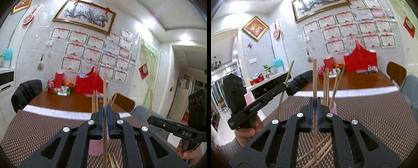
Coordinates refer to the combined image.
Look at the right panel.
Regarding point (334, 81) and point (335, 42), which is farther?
point (335, 42)

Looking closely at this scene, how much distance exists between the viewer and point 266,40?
137.6 cm

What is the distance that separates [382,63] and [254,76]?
193.7cm

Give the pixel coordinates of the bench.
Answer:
(379, 116)

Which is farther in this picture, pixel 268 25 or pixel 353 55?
pixel 268 25

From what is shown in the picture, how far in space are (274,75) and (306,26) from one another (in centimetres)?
97.7

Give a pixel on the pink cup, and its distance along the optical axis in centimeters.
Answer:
(333, 109), 24.4 centimeters

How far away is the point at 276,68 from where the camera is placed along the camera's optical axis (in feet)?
4.799

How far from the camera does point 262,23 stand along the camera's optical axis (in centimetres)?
117.2

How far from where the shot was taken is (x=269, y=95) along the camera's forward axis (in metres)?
0.139

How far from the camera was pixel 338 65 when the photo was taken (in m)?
1.003

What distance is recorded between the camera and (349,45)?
37.05 inches

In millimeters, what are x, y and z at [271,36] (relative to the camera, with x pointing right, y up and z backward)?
(-987, 985, -1430)

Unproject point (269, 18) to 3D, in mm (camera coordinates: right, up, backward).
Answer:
(-1156, 1552, -1312)

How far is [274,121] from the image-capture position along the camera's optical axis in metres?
0.064

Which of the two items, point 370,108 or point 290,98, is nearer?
point 370,108

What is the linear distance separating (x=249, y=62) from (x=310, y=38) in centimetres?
117.0

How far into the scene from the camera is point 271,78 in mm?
1185

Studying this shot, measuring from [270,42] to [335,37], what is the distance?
4.586ft
